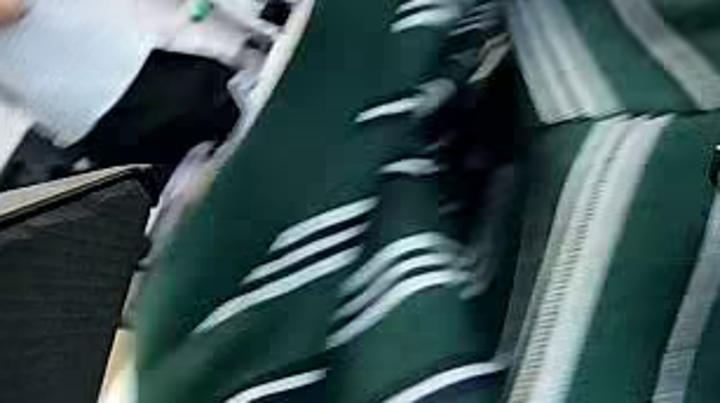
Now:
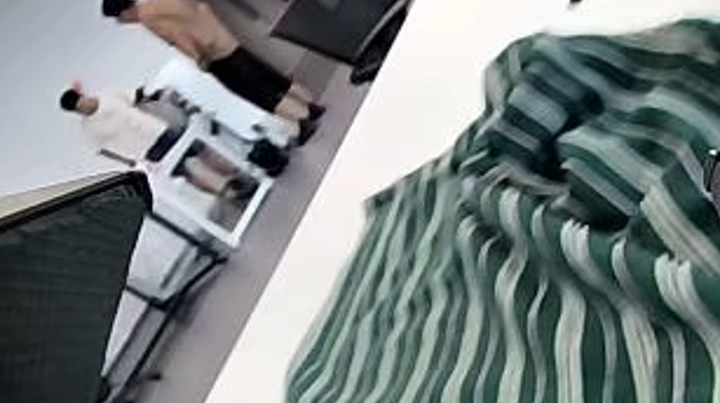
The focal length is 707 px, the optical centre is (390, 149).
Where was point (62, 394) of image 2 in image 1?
on the gripper
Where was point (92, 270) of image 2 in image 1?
on the gripper
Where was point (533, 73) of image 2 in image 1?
moved
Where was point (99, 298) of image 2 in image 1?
on the gripper
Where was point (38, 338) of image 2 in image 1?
on the gripper
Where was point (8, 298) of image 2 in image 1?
on the gripper
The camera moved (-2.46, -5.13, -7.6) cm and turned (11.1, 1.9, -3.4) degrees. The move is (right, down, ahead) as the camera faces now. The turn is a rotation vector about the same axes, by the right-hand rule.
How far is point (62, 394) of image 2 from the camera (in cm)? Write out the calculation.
Same point in image 1: it moves with the camera, so can't triangulate
Estimated depth ≈ 7.8 cm
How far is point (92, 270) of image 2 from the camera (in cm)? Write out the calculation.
Same point in image 1: it moves with the camera, so can't triangulate
Estimated depth ≈ 8.4 cm
